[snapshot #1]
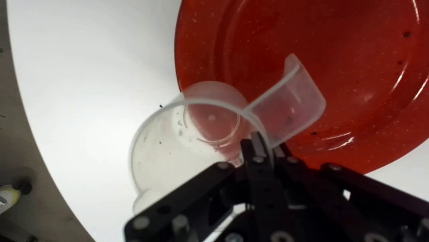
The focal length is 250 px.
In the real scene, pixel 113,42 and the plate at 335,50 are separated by 0.215 meters, point to point.
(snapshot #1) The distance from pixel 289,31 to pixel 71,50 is 0.217 meters.
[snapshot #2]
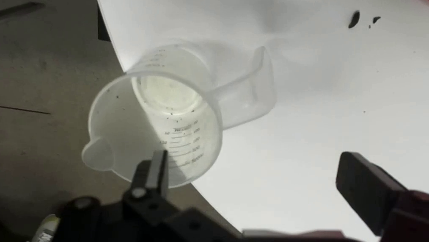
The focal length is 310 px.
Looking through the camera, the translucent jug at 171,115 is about 0.282 meters away.
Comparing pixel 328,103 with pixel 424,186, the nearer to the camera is pixel 328,103.
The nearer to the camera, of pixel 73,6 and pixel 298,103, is pixel 298,103.
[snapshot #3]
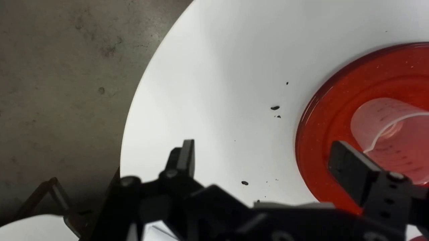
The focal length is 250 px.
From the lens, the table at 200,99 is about 0.369 meters away.
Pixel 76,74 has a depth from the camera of 1.215 meters.
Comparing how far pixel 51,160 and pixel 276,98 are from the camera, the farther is pixel 51,160.
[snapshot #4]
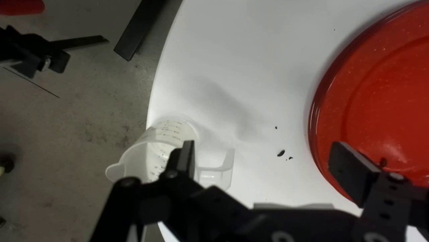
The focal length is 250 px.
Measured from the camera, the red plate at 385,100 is 0.288 meters away.
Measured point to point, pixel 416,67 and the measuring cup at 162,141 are 0.288 meters apart.
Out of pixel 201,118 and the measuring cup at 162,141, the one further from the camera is pixel 201,118.
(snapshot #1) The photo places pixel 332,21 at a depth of 0.215 meters.
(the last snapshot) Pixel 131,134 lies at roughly 1.195 meters from the camera.
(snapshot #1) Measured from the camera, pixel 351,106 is 0.245 meters away.
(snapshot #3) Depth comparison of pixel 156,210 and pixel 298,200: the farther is pixel 298,200.
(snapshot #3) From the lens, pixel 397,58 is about 0.290 meters away.
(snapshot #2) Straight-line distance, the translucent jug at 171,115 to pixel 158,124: 0.016 meters.
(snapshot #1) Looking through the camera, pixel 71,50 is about 0.254 meters away.
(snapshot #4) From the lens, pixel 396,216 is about 0.085 meters away.
